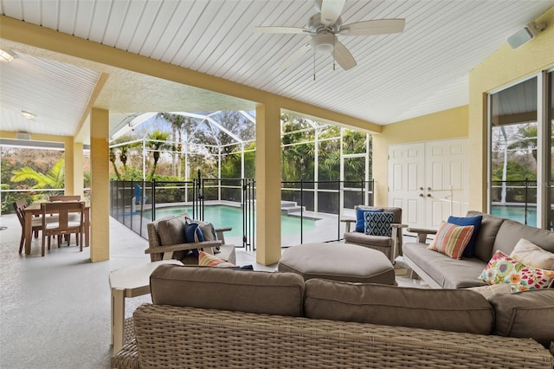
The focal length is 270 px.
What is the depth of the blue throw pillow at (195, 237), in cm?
278.1
